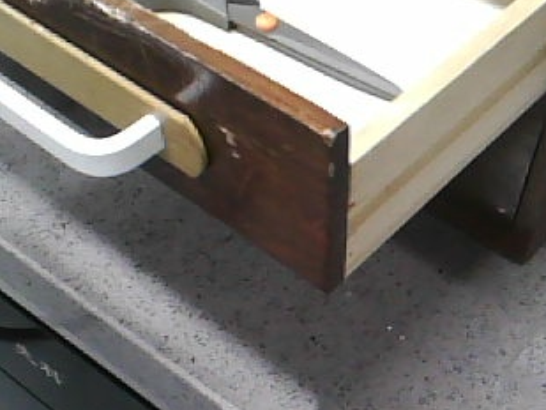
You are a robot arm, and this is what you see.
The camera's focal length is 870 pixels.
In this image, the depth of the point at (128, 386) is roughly 524mm.
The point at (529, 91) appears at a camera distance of 374mm.
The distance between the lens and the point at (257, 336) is 430mm.
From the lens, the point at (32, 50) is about 361mm away.
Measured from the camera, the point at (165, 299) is 445mm away.
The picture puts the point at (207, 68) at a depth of 287mm.
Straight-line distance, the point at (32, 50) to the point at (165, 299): 145mm.
